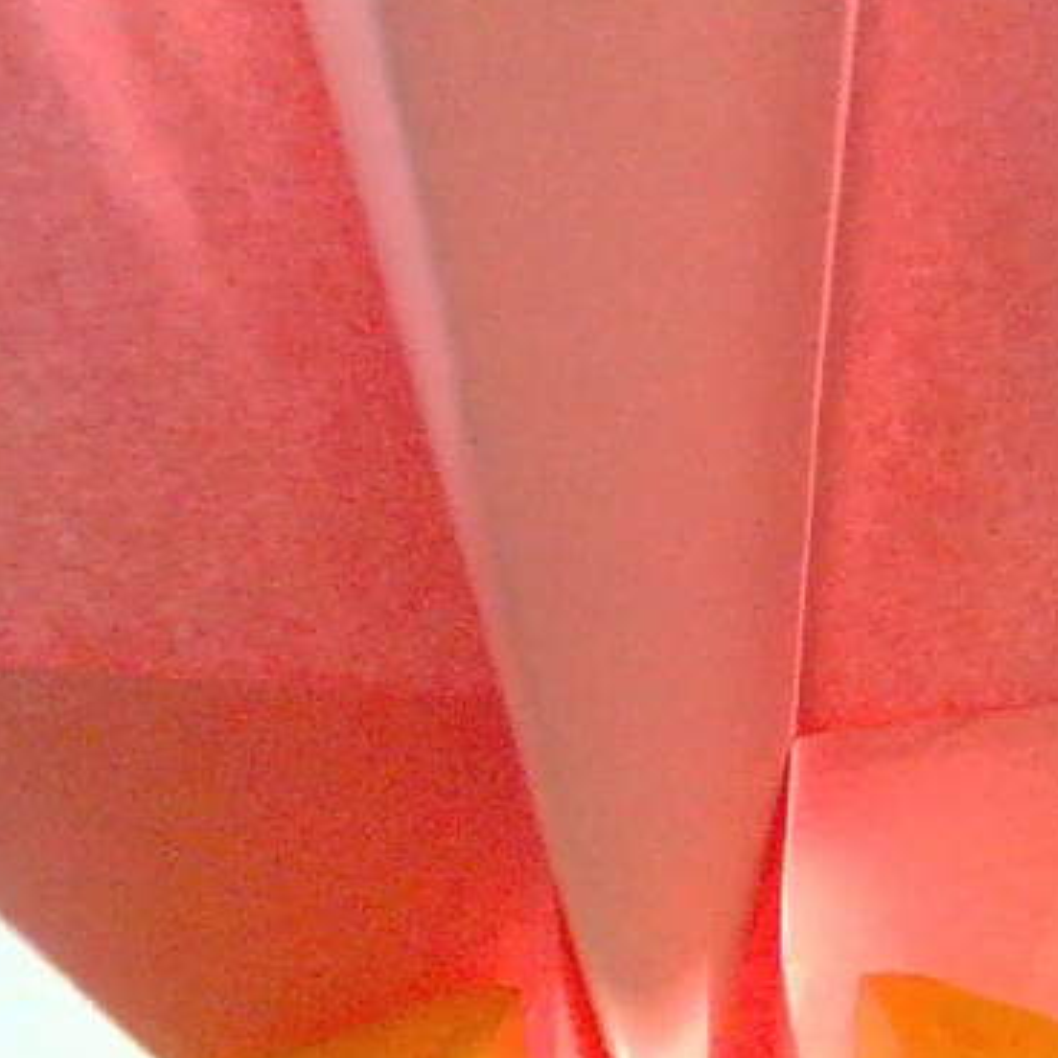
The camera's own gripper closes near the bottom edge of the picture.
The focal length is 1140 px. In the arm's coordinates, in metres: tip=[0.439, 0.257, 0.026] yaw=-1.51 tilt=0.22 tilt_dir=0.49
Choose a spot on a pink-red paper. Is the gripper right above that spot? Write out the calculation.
Pink-red paper: at (389, 401)
Going straight down, the gripper lands at: (694, 976)
Offset right in the image ≈ -0.024 m
Offset up in the image ≈ 0.052 m
Image right, in the arm's axes = (cos(yaw), sin(yaw)) = (cos(-1.51), sin(-1.51)) = (0.061, -0.998)
Image up, in the arm's axes = (-sin(yaw), cos(yaw)) = (0.998, 0.061)
Move = offset right · image right + offset up · image up = -0.024 · (0.061, -0.998) + 0.052 · (0.998, 0.061) = (0.050, 0.027) m
Target = tip + move = (0.439, 0.257) + (0.050, 0.027) = (0.489, 0.284) m
Length of the move = √(0.050² + 0.027²) = 0.057 m
Lined up (within 0.02 m)? 0.057 ≥ 0.02, so no
